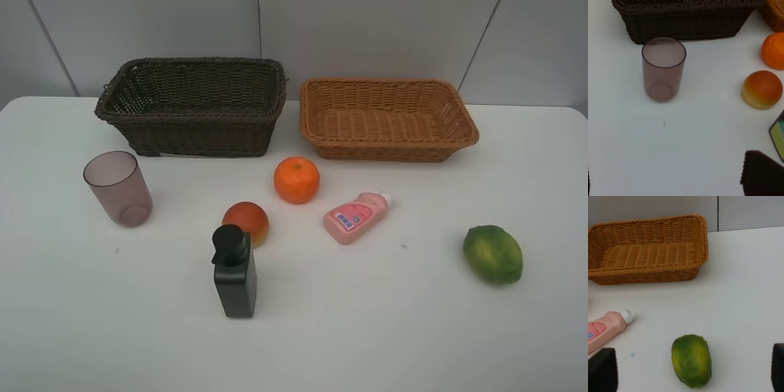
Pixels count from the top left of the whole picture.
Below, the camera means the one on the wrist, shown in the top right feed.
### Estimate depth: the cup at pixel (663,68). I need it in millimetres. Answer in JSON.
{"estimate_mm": 352}

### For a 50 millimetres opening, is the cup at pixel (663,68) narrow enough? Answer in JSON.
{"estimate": false}

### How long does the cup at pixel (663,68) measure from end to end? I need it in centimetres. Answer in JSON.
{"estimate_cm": 10.7}

